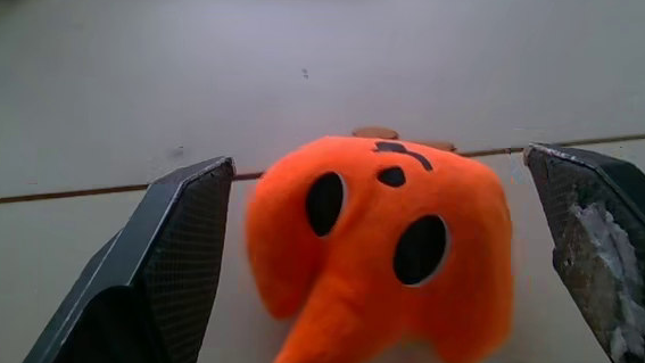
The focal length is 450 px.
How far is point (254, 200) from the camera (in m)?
0.146
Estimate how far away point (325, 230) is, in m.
0.137
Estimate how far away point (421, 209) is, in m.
0.132
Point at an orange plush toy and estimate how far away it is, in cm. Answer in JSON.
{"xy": [382, 237], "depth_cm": 12.9}
